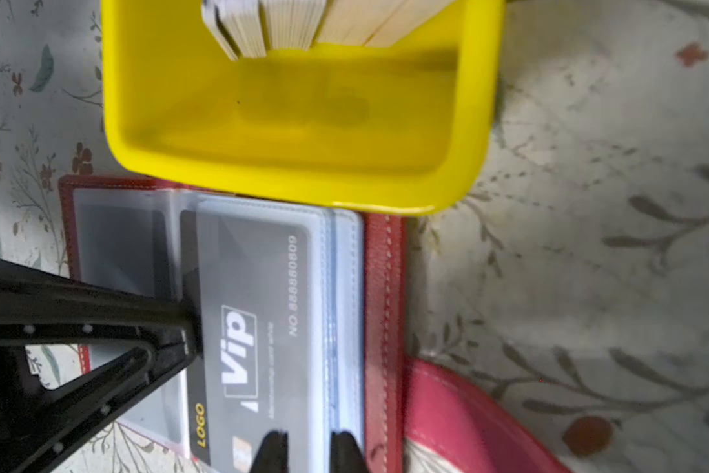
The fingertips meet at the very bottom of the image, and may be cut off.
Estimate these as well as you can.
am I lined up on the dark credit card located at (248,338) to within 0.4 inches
nope
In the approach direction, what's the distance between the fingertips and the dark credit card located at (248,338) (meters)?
roughly 0.043 meters
